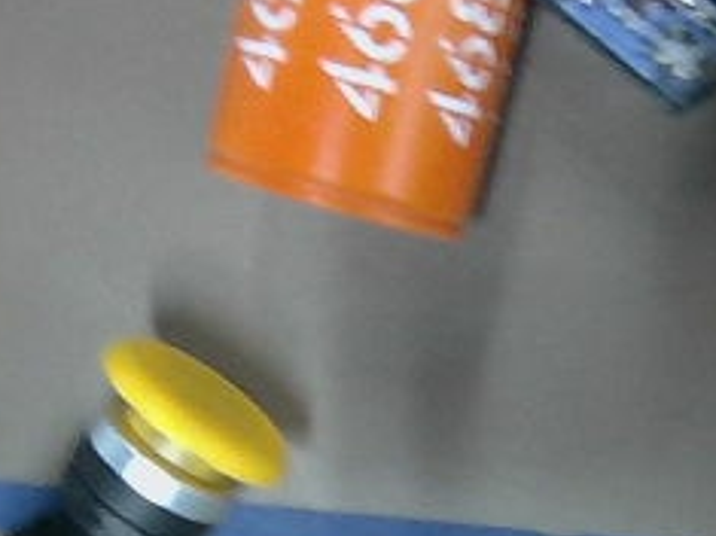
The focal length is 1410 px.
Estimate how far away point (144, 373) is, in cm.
24.7
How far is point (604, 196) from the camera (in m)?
0.26
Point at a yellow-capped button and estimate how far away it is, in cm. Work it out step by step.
Location: (178, 397)
Edges: (123, 341), (266, 483)
Span in pixels = √((266 - 123)² + (483 - 341)²) = 202 px
Actual span ≈ 3.7 cm
Depth = focal length × actual span / span in pixels = 1410 × 3.7 / 202 = 25.8 cm
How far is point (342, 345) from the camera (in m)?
0.27
